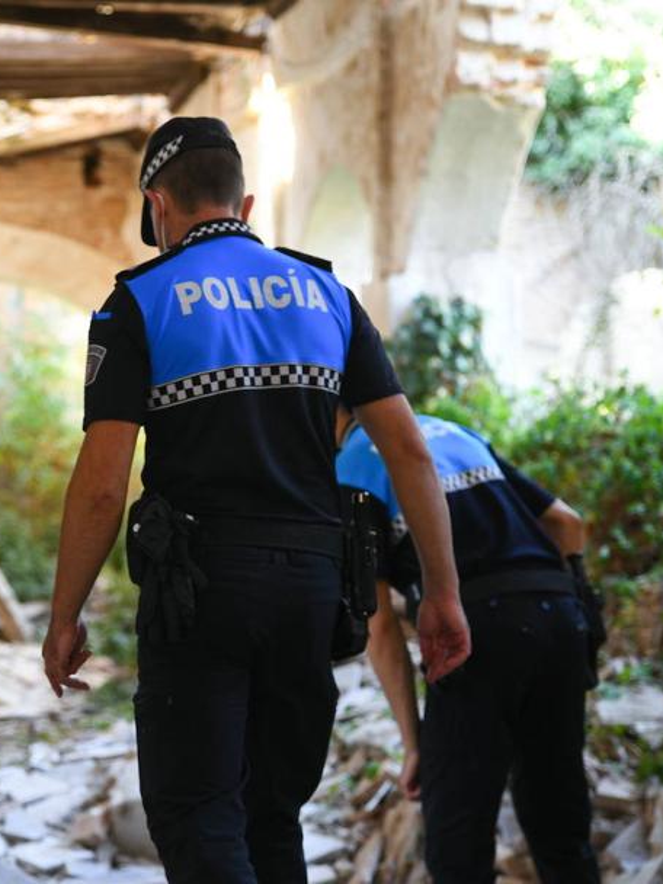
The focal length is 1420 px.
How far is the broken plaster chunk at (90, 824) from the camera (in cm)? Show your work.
Edge pixels: (93, 807), (93, 848)
Physical size ≈ 15.1 cm
Size in pixels = 848 - 807 = 41 px
Distance = focal length × physical size / size in pixels = 1420 × 15.1 / 41 = 523.0 cm
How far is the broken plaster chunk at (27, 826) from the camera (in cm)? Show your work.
Edge pixels: (2, 826), (47, 826)
Physical size ≈ 17.2 cm
Size in pixels = 47 - 2 = 45 px
Distance = focal length × physical size / size in pixels = 1420 × 17.2 / 45 = 542.8 cm
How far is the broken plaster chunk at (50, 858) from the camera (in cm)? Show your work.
Edge pixels: (11, 847), (90, 860)
Physical size ≈ 28.5 cm
Size in pixels = √((90 - 11)² + (860 - 847)²) = 80 px
Distance = focal length × physical size / size in pixels = 1420 × 28.5 / 80 = 505.9 cm
